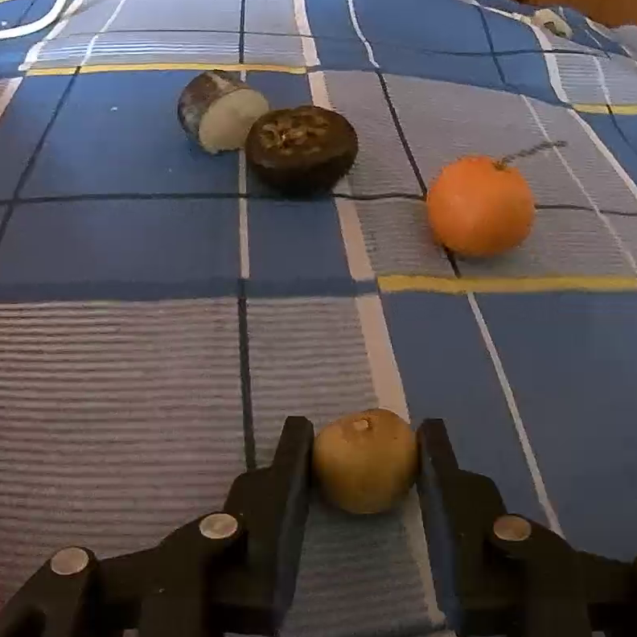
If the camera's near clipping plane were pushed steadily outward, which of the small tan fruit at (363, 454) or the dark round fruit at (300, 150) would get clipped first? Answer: the small tan fruit
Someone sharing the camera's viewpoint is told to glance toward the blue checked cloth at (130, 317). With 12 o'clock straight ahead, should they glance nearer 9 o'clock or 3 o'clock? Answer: 9 o'clock
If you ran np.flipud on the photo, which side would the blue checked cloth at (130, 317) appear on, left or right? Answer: left
